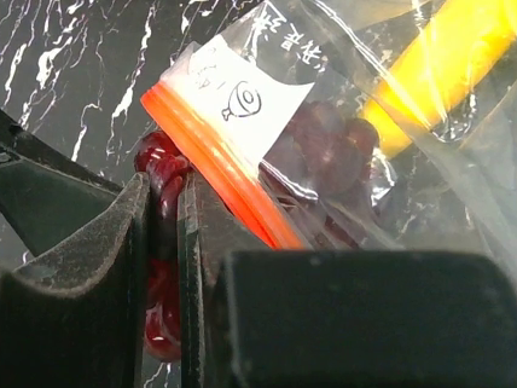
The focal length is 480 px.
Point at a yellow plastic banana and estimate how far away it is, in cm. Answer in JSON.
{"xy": [475, 27], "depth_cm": 20.6}
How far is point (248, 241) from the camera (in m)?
0.09
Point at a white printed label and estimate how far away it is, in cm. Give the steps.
Pixel: (227, 90)
Edges: (188, 65), (283, 128)
Size in the image = √((283 − 188)² + (128 − 65)²) = 114 px
Actual size ≈ 4.0 cm
Distance = focal length × actual size / size in the image = 480 × 4.0 / 114 = 16.8 cm
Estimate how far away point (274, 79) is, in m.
0.17
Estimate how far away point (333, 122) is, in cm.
16.8
